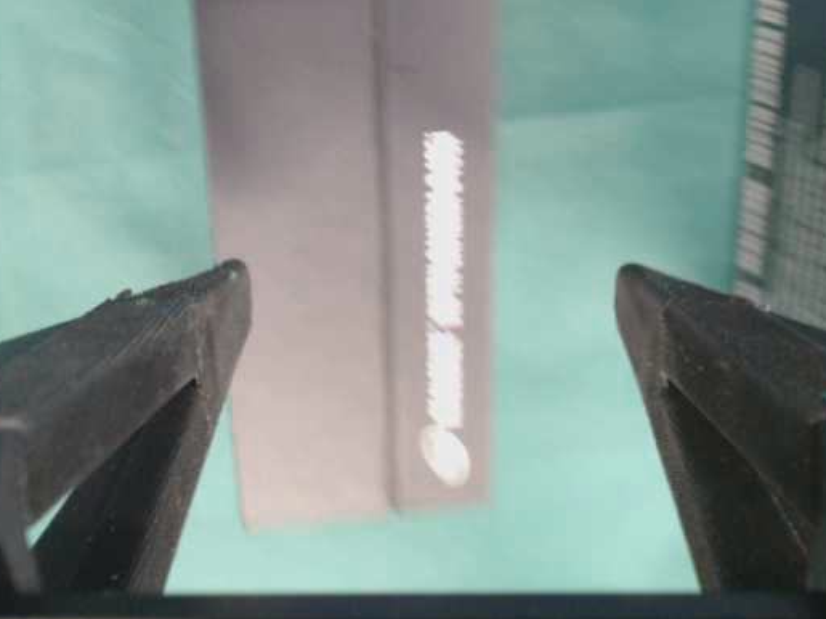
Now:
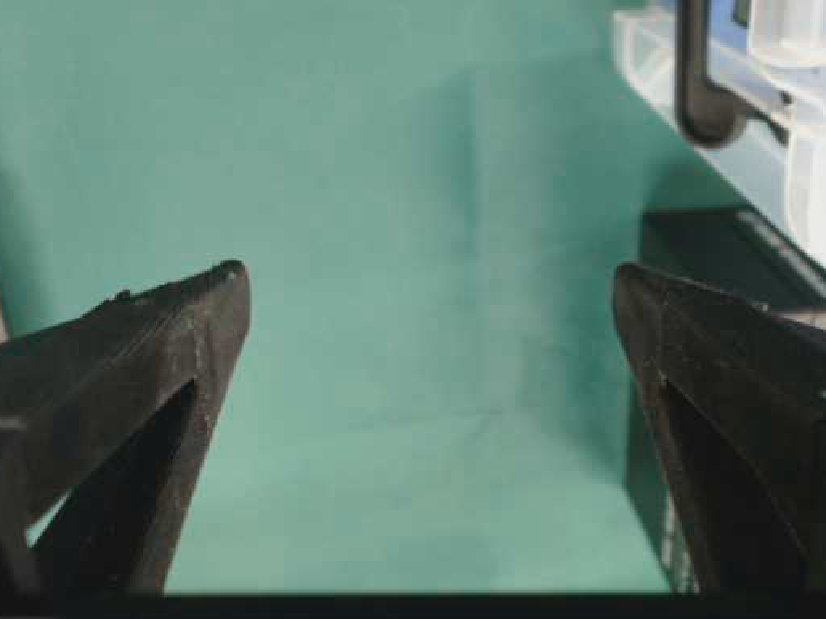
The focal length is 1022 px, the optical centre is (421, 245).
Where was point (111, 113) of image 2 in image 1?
out of view
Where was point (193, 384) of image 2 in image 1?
on the gripper
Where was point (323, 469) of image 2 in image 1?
out of view
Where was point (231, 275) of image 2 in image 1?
on the gripper
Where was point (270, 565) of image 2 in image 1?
out of view
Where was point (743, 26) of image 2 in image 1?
out of view
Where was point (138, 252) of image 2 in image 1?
out of view
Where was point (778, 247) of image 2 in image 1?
out of view
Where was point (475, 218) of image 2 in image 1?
out of view
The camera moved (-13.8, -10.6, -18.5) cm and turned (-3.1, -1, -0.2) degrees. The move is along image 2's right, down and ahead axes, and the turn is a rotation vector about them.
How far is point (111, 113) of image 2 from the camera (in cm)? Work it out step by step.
Same point in image 1: out of view, so can't triangulate
Estimated depth ≈ 36.4 cm
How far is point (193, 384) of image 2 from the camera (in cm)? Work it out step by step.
Same point in image 1: it moves with the camera, so can't triangulate
Estimated depth ≈ 14.4 cm
